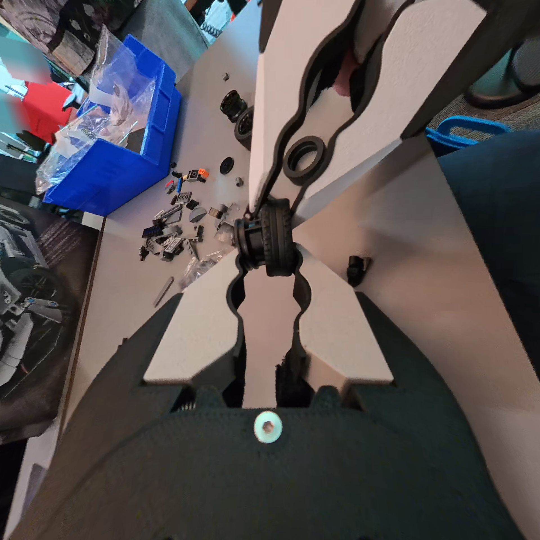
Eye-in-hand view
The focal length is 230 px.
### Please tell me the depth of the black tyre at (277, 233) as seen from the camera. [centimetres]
Looks like 11.0 centimetres.

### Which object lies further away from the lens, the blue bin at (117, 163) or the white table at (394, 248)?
The blue bin is the more distant one.

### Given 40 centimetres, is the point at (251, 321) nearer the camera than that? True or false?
true

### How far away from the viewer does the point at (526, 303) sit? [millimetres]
Approximately 228 millimetres.

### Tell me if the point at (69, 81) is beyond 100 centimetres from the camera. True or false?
true

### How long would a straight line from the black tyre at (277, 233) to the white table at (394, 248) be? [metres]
roughly 0.094 metres

